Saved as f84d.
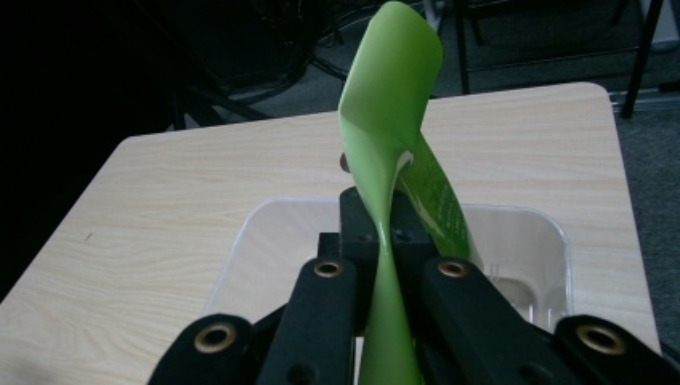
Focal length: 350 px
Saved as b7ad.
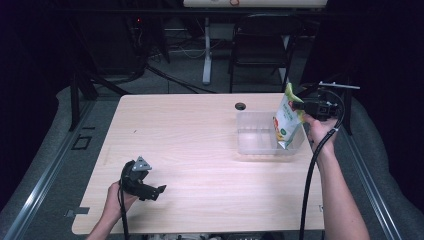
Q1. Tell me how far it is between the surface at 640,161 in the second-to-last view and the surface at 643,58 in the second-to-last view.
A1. It comes to 0.263 meters.

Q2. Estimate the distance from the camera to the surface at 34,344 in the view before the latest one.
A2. 0.463 meters or so.

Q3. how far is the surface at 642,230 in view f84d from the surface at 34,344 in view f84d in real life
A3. Best guess: 1.202 meters.

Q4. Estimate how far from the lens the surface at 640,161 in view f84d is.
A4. It's about 0.925 meters away.

